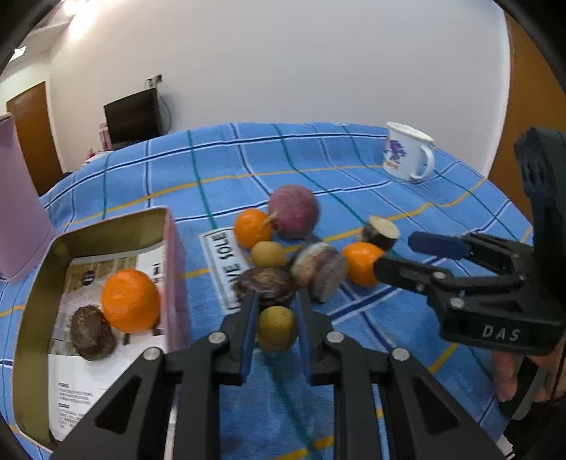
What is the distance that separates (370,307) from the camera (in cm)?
15.4

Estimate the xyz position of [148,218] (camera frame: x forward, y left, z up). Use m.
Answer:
(0.167, 0.114, 0.021)

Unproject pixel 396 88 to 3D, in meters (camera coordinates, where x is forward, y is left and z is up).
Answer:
(0.868, -0.685, 0.880)

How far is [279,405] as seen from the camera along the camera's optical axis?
10.2cm

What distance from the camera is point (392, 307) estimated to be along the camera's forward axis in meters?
0.153

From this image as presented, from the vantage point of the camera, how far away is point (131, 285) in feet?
0.393

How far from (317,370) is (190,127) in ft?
5.775

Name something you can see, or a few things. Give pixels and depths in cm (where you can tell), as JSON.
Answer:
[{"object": "yellow-green fruit", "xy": [276, 328], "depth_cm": 11.0}, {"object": "open tin", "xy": [38, 280]}]

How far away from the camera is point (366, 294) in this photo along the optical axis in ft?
0.535

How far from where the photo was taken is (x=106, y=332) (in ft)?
0.359

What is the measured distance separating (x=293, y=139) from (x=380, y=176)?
0.168 meters

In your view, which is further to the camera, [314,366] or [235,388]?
[235,388]

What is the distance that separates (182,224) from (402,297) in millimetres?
232

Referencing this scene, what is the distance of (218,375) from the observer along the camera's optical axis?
0.214 feet

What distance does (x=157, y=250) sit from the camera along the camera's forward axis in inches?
7.36

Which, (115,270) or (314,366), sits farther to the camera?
(115,270)

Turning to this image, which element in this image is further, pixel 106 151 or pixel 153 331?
pixel 106 151

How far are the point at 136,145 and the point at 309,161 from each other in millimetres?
312
